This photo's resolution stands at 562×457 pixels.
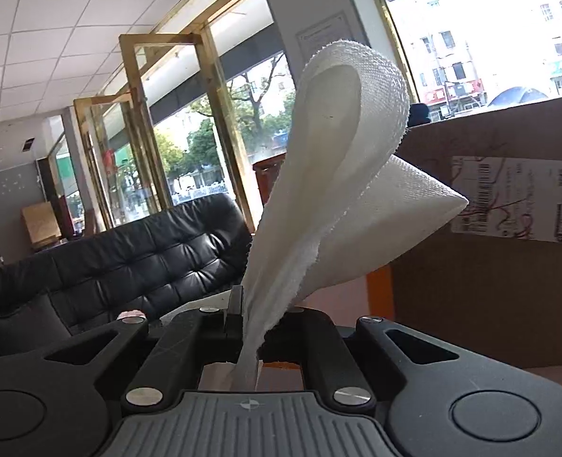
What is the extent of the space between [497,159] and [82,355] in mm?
331

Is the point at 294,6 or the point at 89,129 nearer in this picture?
the point at 294,6

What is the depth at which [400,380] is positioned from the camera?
65 mm

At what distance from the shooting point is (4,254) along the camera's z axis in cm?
438.3

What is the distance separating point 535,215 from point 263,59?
369.0 centimetres

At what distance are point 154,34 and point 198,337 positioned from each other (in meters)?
3.169

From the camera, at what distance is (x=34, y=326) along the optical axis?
4.216 ft

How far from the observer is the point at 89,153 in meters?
3.782

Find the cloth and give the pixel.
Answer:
(333,177)

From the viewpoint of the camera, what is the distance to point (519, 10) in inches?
92.81

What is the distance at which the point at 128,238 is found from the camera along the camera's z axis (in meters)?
1.848

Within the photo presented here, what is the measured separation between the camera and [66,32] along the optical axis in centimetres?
240.8

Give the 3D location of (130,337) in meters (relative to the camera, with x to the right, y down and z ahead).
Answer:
(-0.036, 0.027, 0.078)

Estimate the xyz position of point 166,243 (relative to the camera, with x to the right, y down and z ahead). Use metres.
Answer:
(-0.665, 0.092, 1.991)

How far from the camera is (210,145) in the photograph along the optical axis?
321.2cm

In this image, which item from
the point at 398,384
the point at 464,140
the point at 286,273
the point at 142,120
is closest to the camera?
the point at 398,384

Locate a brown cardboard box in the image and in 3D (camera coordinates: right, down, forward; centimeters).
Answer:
(518, 234), at (22.6, 0.8, 28.2)

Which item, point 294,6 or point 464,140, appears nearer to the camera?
point 464,140

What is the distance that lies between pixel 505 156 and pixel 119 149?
4497 mm
